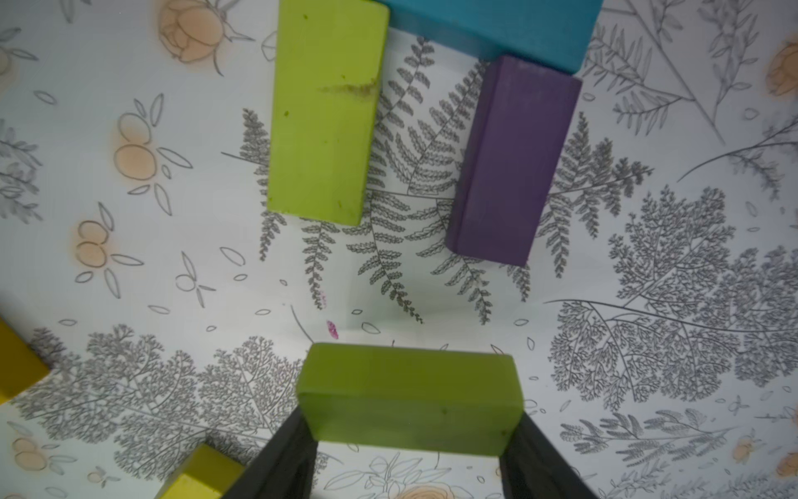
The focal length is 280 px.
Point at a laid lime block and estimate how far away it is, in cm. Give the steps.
Position in the image: (326, 112)
Endpoints: (272, 106), (375, 114)
Apparent size = √((375 - 272)² + (114 - 106)²) = 103 px
Real size ≈ 3.0 cm
Depth = focal length · real size / apparent size = 280 · 3.0 / 103 = 8.2 cm
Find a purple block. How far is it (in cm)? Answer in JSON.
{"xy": [510, 160], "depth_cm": 9.2}
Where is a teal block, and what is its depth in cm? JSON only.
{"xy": [496, 25], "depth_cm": 8.3}
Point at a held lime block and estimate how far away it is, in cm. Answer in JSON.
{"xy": [410, 389], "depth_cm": 7.4}
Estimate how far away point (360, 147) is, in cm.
8.7
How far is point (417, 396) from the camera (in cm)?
7.3
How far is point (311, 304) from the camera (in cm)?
11.3
